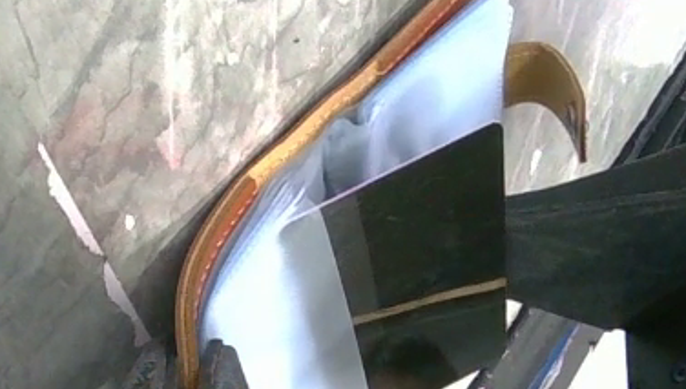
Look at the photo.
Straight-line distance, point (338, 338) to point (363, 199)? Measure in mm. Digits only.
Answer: 37
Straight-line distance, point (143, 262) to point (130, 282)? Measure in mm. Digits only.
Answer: 5
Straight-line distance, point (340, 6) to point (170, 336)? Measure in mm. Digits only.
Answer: 79
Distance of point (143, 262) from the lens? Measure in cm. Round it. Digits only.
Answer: 14
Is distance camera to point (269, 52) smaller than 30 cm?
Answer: Yes
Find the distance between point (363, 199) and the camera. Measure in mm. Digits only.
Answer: 174
